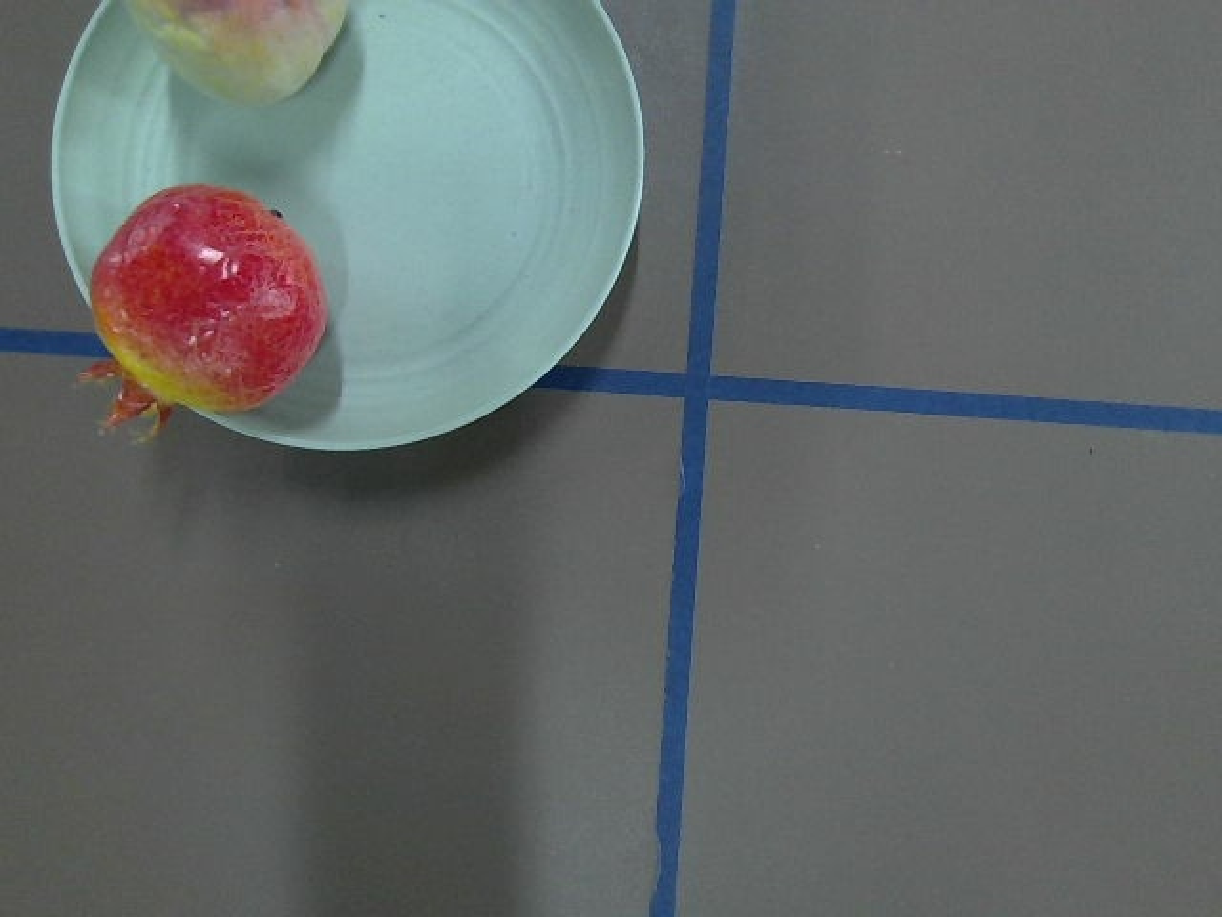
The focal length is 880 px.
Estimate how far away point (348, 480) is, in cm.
36.8
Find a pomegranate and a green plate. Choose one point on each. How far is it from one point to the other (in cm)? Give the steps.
Pomegranate: pixel (205, 285), depth ~ 29.3 cm
Green plate: pixel (455, 163), depth ~ 36.9 cm
Gap in the image plane ~ 9.6 cm
Depth gap = 36.9 - 29.3 = 7.6 cm
Distance = sqrt(gap in the image plane**2 + depth gap**2) = sqrt(9.6**2 + 7.6**2) = 12.2 cm
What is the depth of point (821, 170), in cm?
37.6
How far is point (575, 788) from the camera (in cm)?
36.4
